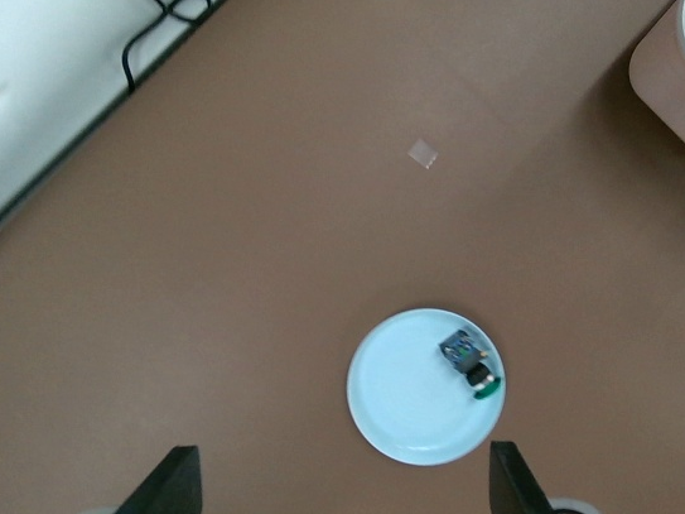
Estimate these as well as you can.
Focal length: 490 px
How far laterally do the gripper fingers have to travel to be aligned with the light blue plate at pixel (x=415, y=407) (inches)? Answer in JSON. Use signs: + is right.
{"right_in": 2.1}
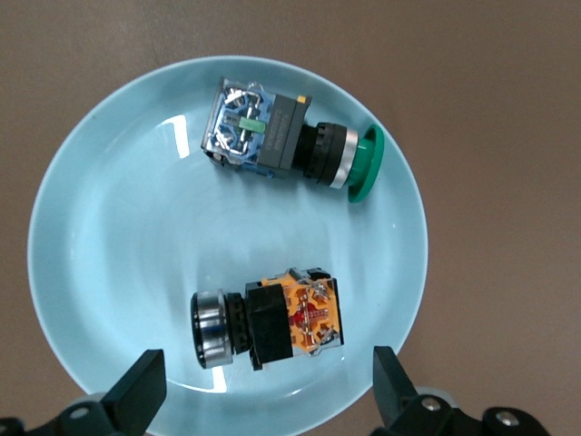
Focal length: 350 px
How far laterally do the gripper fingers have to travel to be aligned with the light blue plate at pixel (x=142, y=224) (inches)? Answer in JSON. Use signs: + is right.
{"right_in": -2.5}
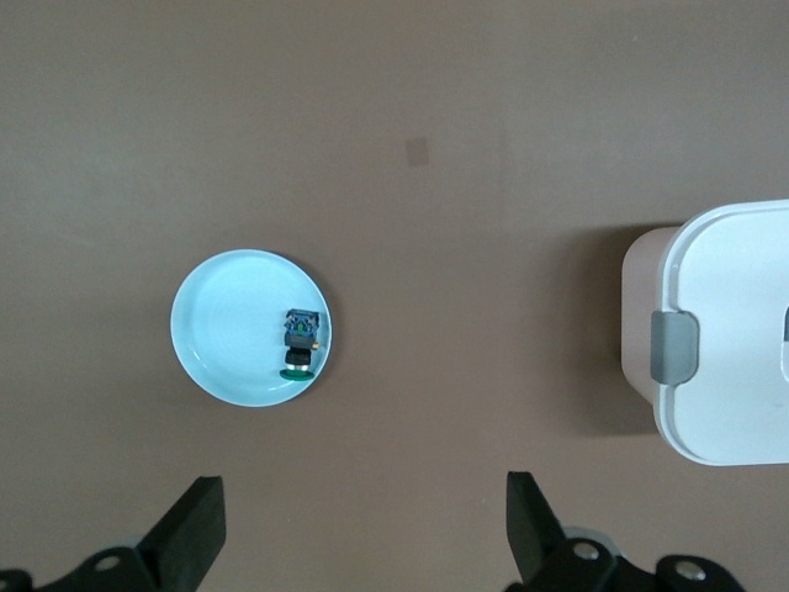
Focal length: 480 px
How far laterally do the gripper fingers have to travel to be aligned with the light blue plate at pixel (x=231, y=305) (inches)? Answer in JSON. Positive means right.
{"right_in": -7.3}
